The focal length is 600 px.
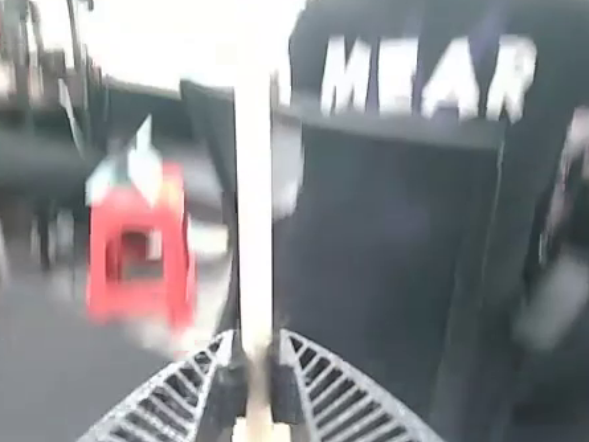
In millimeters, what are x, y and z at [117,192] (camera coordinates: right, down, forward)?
(-466, -74, 1582)

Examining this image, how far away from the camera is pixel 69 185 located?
1.727 meters

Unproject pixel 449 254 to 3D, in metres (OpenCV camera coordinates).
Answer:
(0.191, 0.042, 0.742)

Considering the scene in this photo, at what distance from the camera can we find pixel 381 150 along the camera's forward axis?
2.338ft

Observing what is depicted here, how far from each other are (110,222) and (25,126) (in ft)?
1.670

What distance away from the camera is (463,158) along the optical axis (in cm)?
69.0

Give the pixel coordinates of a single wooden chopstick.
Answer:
[254,203]

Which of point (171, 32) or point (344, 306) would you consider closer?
point (344, 306)

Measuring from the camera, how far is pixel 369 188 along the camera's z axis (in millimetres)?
741

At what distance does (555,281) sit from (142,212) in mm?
978

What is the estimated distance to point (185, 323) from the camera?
5.437 ft

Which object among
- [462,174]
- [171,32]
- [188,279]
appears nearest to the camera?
[462,174]

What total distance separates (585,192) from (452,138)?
846 mm

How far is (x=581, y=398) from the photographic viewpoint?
116.8cm

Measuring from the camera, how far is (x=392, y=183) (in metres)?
0.728

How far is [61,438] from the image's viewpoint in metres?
0.454

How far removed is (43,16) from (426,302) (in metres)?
1.688

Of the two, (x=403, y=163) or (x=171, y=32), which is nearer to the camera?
(x=403, y=163)
